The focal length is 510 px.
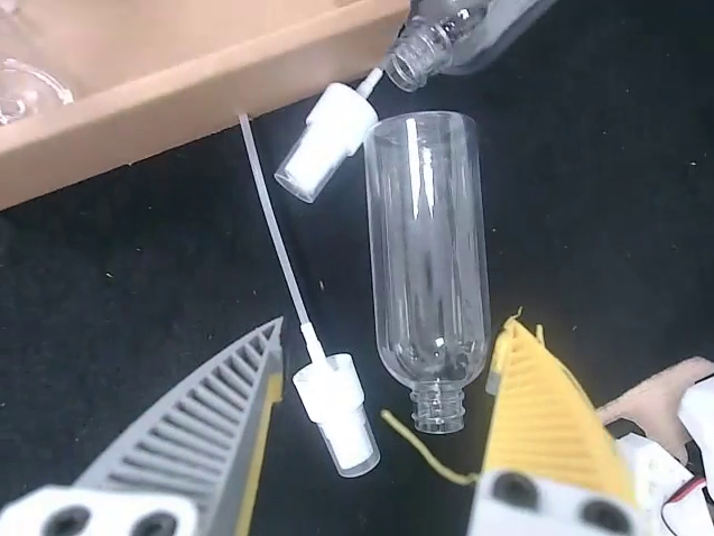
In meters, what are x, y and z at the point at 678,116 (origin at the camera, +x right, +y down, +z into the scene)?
(0.156, -0.074, 0.251)

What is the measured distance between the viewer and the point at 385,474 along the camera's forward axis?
8.25 inches

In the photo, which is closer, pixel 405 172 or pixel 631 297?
pixel 405 172

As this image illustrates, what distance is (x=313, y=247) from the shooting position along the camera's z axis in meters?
0.21

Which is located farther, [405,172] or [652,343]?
[652,343]

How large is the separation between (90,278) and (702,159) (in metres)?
0.28

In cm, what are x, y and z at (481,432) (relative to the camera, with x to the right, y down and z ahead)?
(5.3, 6.9, 21.9)

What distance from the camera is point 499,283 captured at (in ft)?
0.74

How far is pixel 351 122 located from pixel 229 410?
5.23 inches

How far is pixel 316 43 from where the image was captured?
0.16m

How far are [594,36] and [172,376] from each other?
245 millimetres

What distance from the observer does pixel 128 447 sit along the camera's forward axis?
0.09m

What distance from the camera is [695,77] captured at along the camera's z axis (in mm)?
255

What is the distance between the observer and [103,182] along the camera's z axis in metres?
0.20

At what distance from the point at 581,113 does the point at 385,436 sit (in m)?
0.17

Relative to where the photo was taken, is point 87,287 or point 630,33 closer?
point 87,287

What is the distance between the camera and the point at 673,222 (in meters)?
0.24

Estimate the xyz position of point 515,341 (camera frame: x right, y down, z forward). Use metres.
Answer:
(0.038, 0.018, 0.124)

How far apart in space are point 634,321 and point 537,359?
0.487 ft

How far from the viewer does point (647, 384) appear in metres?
0.23

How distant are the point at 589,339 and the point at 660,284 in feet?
0.15
